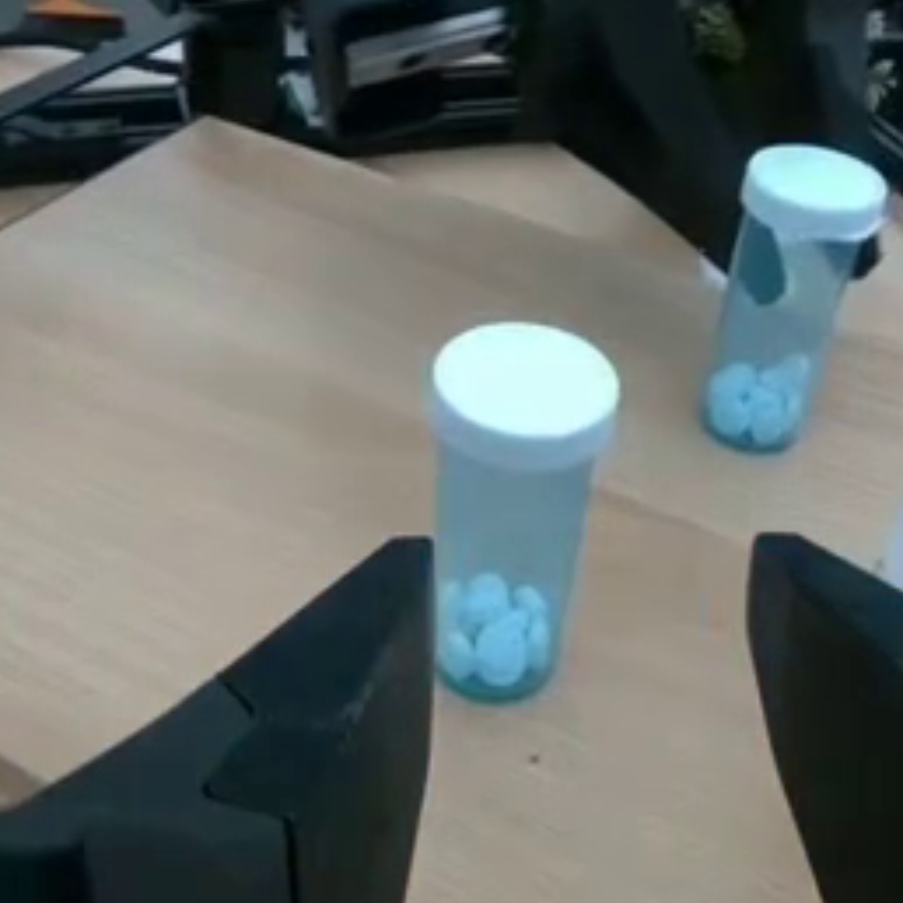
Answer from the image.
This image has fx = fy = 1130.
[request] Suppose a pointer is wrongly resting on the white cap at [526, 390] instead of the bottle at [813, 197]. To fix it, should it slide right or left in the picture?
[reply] right
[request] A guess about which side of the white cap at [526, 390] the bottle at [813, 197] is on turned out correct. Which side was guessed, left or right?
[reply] right
